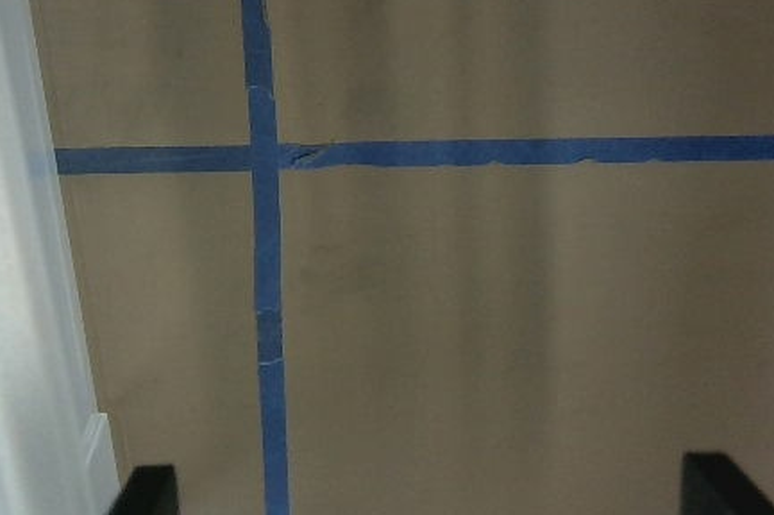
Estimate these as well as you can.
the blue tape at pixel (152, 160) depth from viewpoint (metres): 0.306
